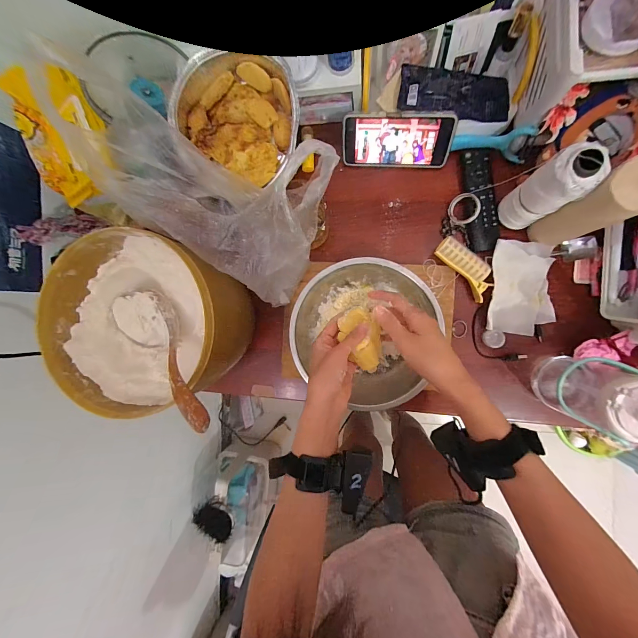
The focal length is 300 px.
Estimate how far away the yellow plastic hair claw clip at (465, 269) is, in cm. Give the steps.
Edge pixels: (443, 239), (487, 288)
True size parallel to the image plane ~ 10.5 cm
Size in pixels = sqrt((487 - 443)**2 + (288 - 239)**2) = 66 px
Depth = focal length * true size / size in pixels = 300 * 10.5 / 66 = 47.7 cm
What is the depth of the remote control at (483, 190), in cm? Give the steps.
Edge pixels: (475, 150), (485, 255)
True size parallel to the image plane ~ 16.8 cm
Size in pixels = sqrt((485 - 475)**2 + (255 - 150)**2) = 105 px
Depth = focal length * true size / size in pixels = 300 * 16.8 / 105 = 48.0 cm
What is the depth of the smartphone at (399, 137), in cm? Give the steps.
Edge pixels: (342, 141), (452, 141)
True size parallel to the image plane ~ 17.6 cm
Size in pixels = 452 - 342 = 110 px
Depth = focal length * true size / size in pixels = 300 * 17.6 / 110 = 48.0 cm
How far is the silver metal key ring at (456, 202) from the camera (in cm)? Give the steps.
Edge pixels: (447, 209), (480, 209)
True size parallel to the image plane ~ 5.4 cm
Size in pixels = 480 - 447 = 33 px
Depth = focal length * true size / size in pixels = 300 * 5.4 / 33 = 49.1 cm
